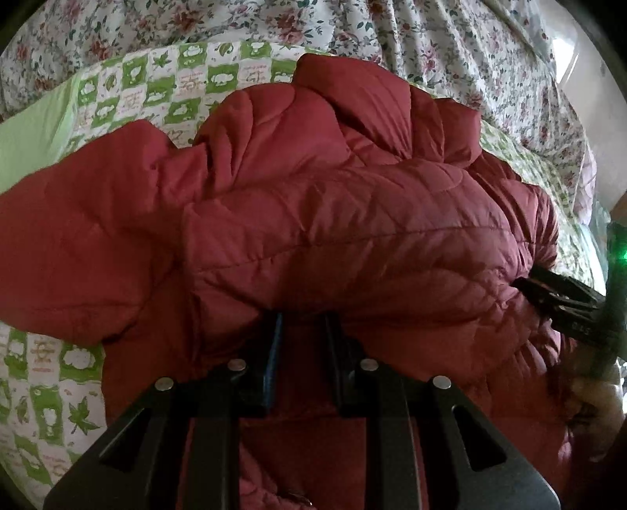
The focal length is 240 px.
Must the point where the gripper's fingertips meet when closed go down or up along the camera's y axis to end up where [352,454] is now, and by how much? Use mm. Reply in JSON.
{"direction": "down", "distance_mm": 53}

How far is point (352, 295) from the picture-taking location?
10.7cm

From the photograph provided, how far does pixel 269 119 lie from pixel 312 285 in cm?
11.4

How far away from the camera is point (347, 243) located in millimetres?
103

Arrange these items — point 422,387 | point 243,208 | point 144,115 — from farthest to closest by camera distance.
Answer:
point 144,115 → point 243,208 → point 422,387

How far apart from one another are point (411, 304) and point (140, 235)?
140mm

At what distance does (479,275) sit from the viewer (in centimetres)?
11.2

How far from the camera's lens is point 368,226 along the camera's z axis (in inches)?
4.09

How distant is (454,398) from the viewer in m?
0.056

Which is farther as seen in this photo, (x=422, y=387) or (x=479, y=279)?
(x=479, y=279)

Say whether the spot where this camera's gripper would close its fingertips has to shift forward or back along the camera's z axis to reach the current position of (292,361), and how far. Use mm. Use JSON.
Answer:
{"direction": "back", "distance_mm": 30}

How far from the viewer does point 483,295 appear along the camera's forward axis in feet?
0.365

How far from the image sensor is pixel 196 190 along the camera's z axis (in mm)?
111

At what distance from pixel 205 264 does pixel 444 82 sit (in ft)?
1.571

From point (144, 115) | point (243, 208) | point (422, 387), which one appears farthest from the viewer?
point (144, 115)

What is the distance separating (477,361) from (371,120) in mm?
205

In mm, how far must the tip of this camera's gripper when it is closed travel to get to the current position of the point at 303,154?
101

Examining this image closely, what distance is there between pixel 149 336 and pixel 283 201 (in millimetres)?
92

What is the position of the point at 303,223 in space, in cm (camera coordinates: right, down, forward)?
(0.0, -1.4, 10.2)

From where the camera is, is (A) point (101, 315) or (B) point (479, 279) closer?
(A) point (101, 315)

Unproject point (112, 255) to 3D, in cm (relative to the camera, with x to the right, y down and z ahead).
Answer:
(-9.8, -0.1, 9.7)

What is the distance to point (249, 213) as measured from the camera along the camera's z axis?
0.329 feet

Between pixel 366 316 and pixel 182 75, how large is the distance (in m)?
0.324

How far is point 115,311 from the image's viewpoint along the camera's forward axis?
90mm

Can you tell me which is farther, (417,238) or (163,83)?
(163,83)

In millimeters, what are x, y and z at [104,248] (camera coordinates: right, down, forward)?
(-106, -4, 98)

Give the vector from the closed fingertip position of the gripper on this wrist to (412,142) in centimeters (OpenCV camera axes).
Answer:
(11.6, -15.4, 8.4)
